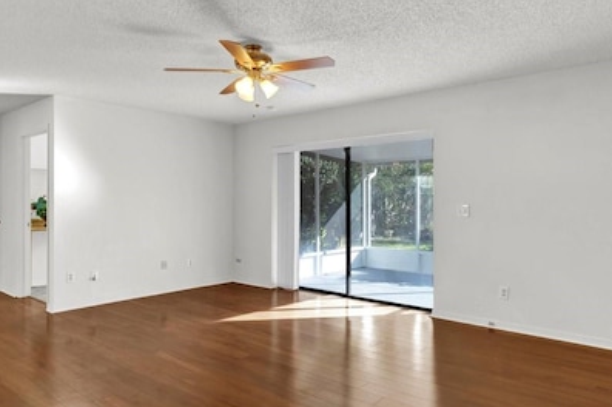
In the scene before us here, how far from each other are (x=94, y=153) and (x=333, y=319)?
3.53 m

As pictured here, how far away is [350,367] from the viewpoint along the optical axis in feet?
11.4

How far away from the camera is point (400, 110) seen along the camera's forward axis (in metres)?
5.33

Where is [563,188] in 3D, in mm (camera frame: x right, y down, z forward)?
(2371, -134, 4131)

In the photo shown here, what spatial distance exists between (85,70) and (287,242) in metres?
3.55

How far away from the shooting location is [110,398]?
293 cm

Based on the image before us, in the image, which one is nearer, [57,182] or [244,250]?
[57,182]

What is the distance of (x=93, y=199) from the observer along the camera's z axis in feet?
18.4

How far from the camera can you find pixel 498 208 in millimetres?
4548

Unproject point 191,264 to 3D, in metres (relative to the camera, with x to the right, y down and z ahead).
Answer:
(-1.68, 0.90, 6.74)

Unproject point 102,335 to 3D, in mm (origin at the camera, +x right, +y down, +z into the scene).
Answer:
(-1929, 1253, 4347)

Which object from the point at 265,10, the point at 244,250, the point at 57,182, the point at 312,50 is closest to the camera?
the point at 265,10

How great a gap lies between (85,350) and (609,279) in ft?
14.9

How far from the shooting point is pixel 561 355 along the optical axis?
3.71m

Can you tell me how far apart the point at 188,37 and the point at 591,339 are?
421cm

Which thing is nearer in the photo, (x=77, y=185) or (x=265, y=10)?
(x=265, y=10)

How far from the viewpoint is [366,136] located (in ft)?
18.4

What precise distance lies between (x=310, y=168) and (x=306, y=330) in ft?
9.45

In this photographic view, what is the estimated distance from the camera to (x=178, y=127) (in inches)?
258

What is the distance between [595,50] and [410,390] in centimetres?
305

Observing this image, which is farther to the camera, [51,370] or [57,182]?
[57,182]

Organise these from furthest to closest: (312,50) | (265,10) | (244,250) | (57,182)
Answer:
(244,250) > (57,182) > (312,50) > (265,10)

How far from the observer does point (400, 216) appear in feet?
19.8
